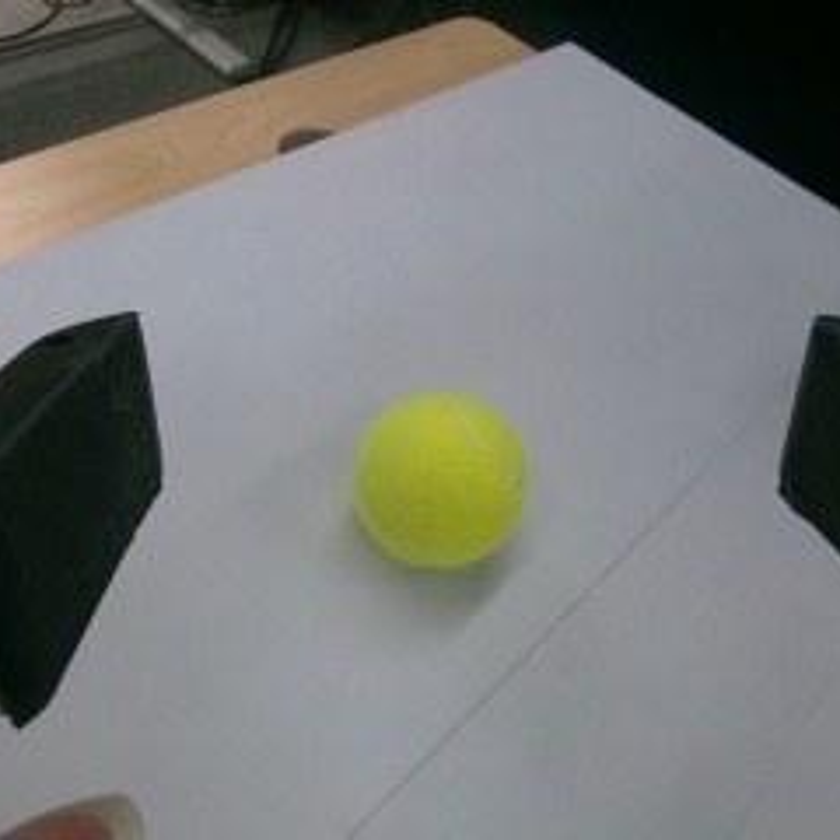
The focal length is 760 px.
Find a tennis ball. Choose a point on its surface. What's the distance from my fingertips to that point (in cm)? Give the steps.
Where the fingertips would meet: at (456, 387), depth ≈ 10.8 cm
Tennis ball: at (439, 481), depth ≈ 26.3 cm
Forward = object depth - fingertip depth = 26.3 - 10.8 = 15.5 cm
Right of the fingertips ≈ 0.1 cm
Down from the fingertips ≈ 2.6 cm
Total distance = √(forward² + right² + down²) = √(15.5² + 0.1² + 2.6²) = 15.7 cm
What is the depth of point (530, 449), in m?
0.352
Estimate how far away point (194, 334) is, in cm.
36.0
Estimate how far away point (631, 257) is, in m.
0.457
